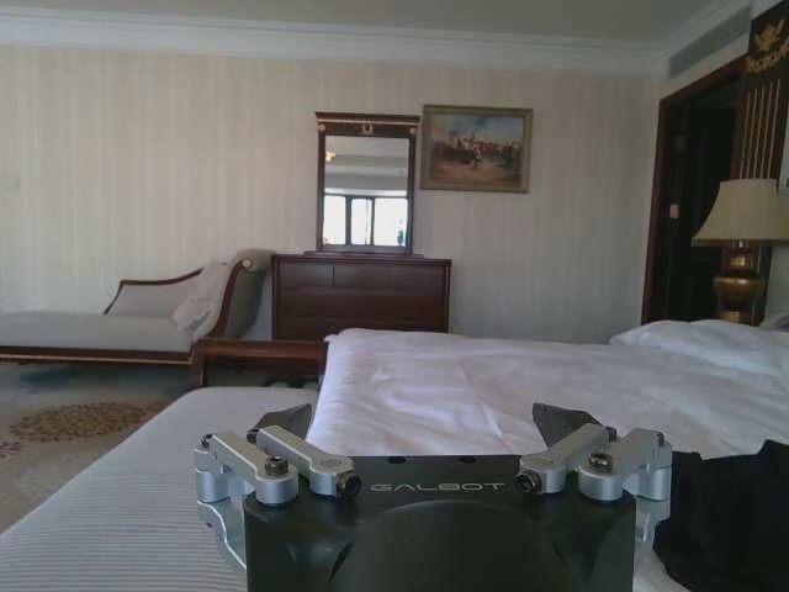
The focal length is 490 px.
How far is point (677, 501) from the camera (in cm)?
47.2
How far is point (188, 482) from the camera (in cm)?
92.1
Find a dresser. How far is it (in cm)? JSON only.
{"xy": [327, 292], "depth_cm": 307.5}
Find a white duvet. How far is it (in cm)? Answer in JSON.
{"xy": [705, 382], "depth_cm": 107.6}
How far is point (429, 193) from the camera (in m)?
3.52
